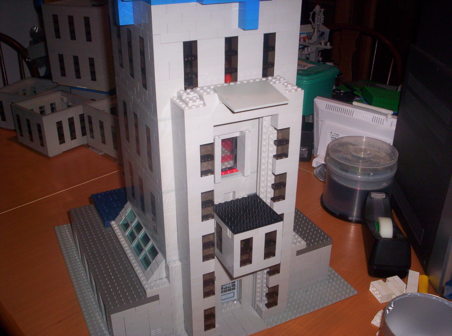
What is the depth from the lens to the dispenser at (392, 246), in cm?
81.1
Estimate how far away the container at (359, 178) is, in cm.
92.7
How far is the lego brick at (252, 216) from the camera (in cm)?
57.2
